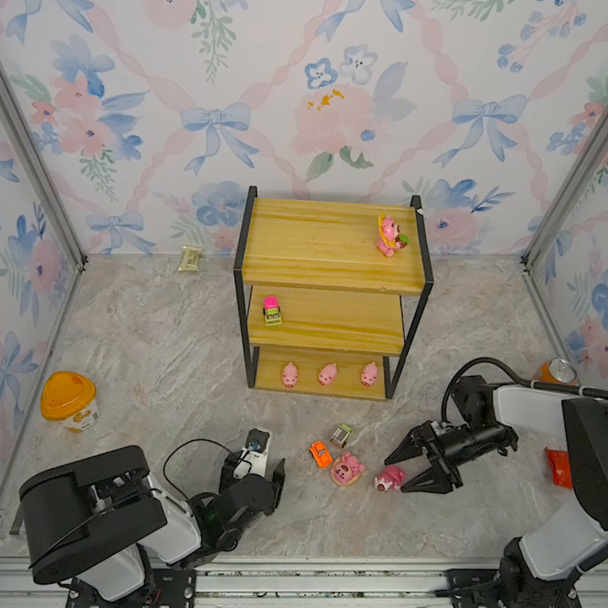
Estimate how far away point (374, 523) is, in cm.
83.0
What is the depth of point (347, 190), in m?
1.10
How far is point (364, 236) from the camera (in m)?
0.78
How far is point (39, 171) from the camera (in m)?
1.03
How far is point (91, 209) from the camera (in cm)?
114.4
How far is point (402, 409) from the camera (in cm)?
96.6
